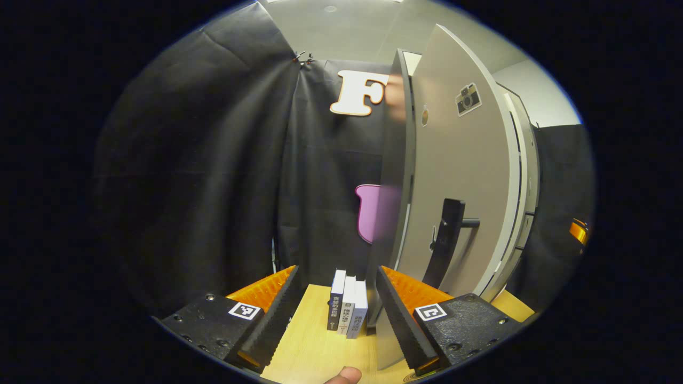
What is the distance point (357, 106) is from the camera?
0.656 metres

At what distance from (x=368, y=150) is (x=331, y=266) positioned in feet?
2.089

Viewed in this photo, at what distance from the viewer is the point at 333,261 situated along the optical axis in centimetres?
76.0

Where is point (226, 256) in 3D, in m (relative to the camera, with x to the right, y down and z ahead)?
(-0.323, 0.200, 0.371)

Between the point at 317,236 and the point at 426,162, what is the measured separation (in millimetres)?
606

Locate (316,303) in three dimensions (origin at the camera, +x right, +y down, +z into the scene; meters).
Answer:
(-0.118, 0.581, 0.644)

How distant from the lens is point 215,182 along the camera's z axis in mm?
337

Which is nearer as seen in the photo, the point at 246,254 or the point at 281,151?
the point at 246,254

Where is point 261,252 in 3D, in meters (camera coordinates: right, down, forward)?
(-0.294, 0.242, 0.550)

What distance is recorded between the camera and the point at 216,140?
0.320 meters

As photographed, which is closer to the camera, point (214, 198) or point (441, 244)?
point (441, 244)

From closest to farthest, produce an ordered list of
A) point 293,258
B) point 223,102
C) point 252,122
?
point 223,102
point 252,122
point 293,258

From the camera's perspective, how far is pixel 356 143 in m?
0.695

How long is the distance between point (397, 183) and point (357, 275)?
2.039ft

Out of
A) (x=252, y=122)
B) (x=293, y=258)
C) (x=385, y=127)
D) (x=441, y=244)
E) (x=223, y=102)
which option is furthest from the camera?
(x=293, y=258)

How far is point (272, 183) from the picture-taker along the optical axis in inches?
23.80

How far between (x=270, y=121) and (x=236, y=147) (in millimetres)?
209

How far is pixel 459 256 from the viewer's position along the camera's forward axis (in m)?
0.135

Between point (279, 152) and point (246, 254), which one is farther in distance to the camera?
point (279, 152)

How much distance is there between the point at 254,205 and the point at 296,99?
575mm

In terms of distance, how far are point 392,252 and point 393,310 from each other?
0.925 feet

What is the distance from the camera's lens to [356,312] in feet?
1.223

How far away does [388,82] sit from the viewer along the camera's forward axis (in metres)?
0.536
